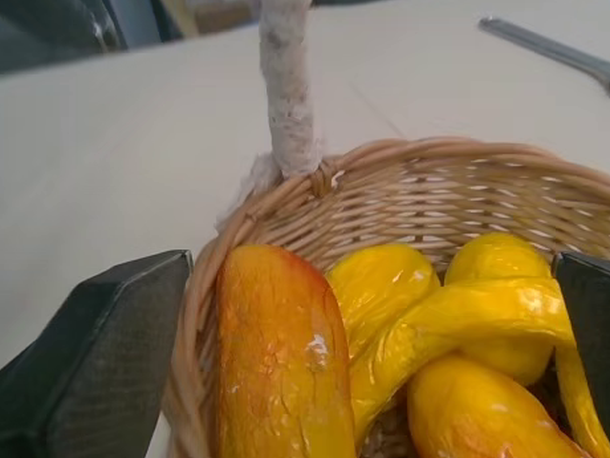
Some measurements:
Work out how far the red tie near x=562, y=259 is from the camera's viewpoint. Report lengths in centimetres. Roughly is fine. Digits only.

can't see any red tie

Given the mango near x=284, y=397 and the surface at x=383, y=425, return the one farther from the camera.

surface at x=383, y=425

